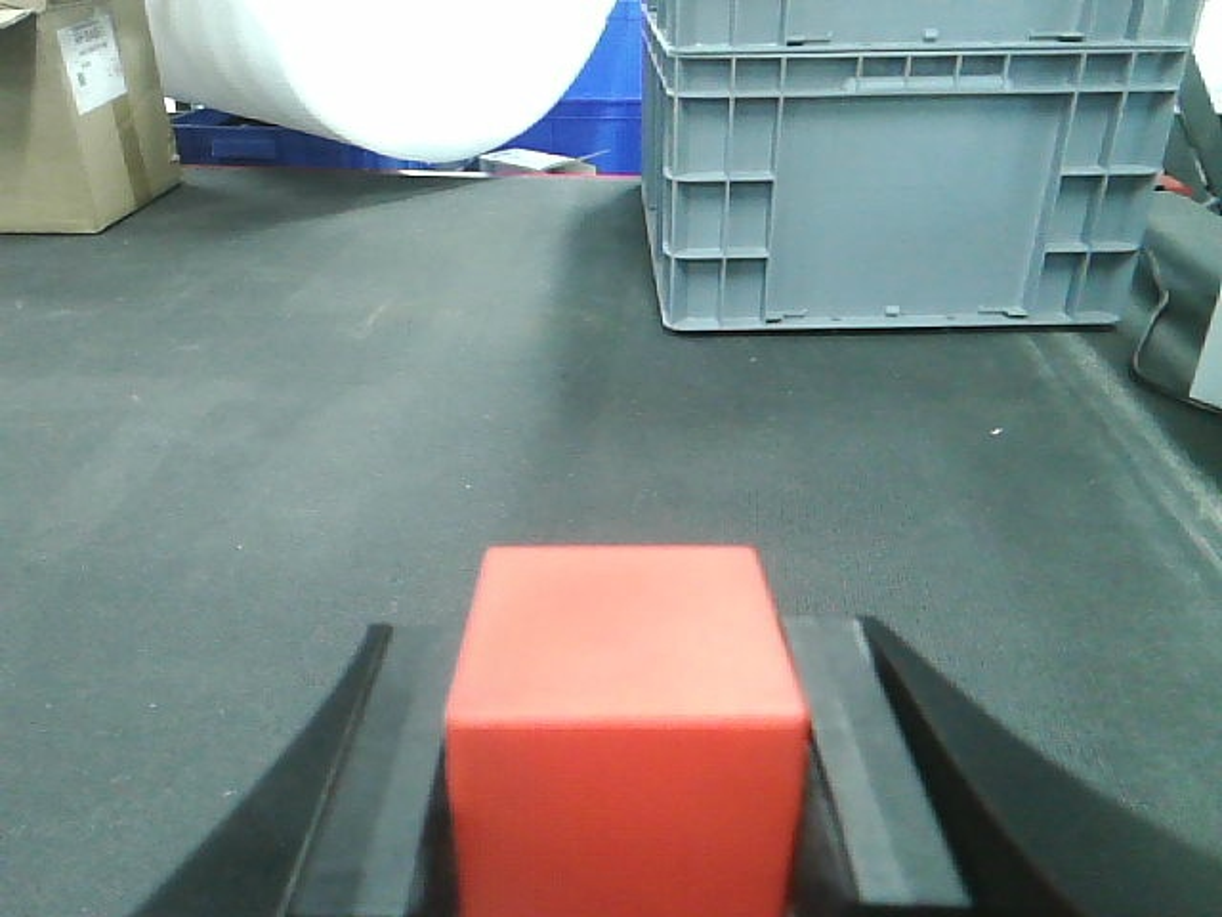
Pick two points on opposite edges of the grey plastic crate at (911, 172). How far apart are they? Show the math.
Physical size: about 22.4 cm
Opposite edges: (906, 325), (916, 54)
Size in pixels = sqrt((916 - 906)^2 + (325 - 54)^2) = 271 px
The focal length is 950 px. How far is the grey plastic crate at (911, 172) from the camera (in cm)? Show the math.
Distance = focal length * physical size / size in pixels = 950 * 22.4 / 271 = 78.5 cm
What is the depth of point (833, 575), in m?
0.540
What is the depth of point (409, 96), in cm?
123.6
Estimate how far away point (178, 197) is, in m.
1.300
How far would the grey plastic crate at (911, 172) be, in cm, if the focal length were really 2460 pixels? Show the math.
Distance = focal length * physical size / size in pixels = 2460 * 22.4 / 271 = 203.3 cm
